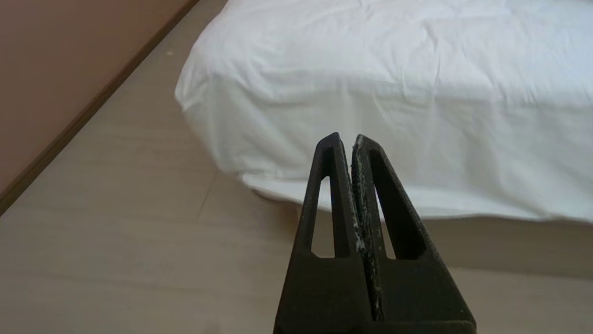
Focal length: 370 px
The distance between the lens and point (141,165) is 122.6cm.
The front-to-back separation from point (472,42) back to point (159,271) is 40.1cm.
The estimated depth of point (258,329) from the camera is 83.1cm.
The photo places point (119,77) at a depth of 155.9cm.
